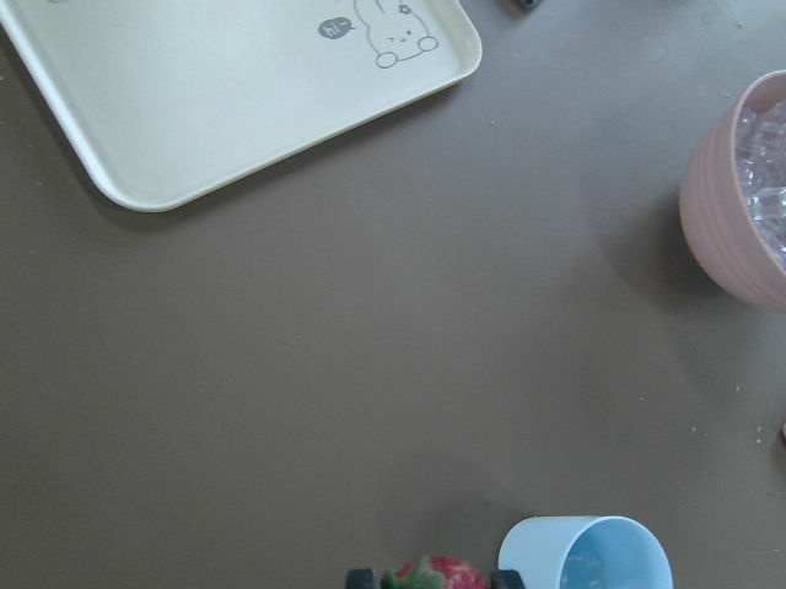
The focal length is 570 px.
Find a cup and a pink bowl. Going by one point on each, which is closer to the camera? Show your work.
Cup: pixel (587, 551), depth ≈ 36.8 cm
Pink bowl: pixel (727, 244), depth ≈ 41.3 cm
Depths: 36.8 < 41.3
Closer to the camera: cup
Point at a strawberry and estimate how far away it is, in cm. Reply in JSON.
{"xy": [440, 571], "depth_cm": 15.7}
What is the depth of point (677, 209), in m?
0.504
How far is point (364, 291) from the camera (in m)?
0.388
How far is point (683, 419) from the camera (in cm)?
45.3
